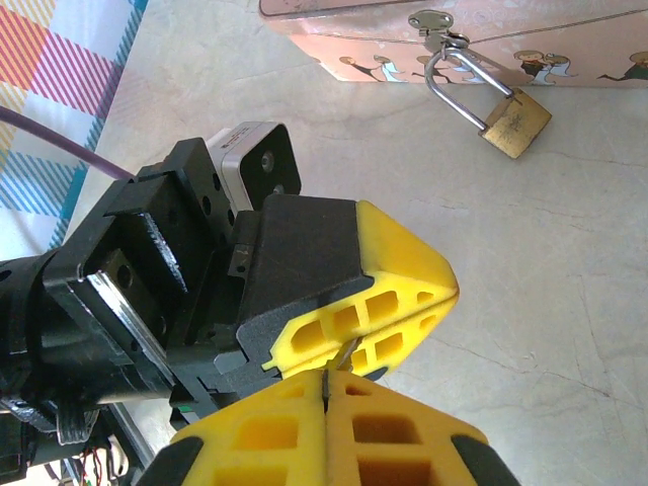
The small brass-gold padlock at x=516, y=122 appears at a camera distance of 21.3cm.
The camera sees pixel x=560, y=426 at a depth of 19.9cm.
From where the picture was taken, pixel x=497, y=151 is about 23.6cm away.
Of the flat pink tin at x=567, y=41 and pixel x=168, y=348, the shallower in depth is pixel x=168, y=348.
